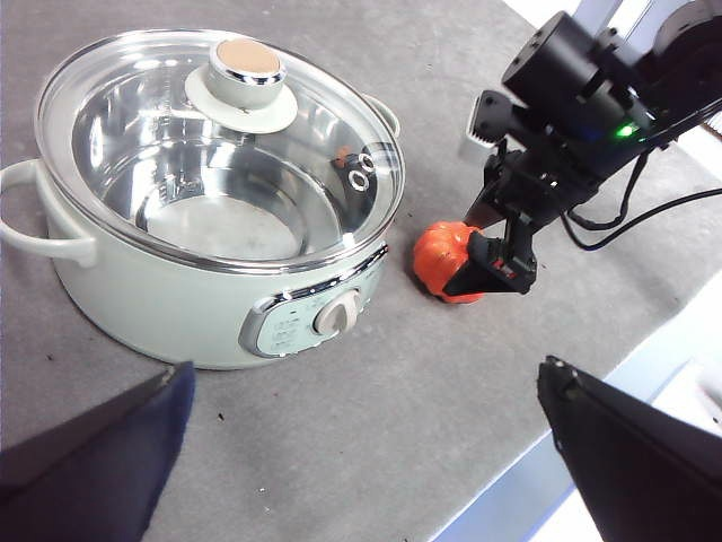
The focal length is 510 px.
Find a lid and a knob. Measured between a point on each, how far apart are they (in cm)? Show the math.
Lid: at (207, 146), depth ≈ 45.0 cm
Knob: at (336, 316), depth ≈ 35.3 cm
Difference in the image plane ≈ 18.5 cm
Depth difference = 45.0 - 35.3 = 9.7 cm
Total distance = √(difference in the image plane² + depth difference²) = √(18.5² + 9.7²) = 20.9 cm
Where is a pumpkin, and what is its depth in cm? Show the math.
Pixel: (440, 248)
Opposite edges: (446, 222), (448, 301)
Span in the image = √((448 - 446)² + (301 - 222)²) = 79 px
Actual span ≈ 7.7 cm
Depth = focal length × actual span / span in the image = 510 × 7.7 / 79 = 49.7 cm
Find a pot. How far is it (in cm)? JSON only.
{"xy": [219, 181], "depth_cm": 47.9}
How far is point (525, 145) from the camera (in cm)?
38.6
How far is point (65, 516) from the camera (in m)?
0.083
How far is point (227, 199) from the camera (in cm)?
48.5
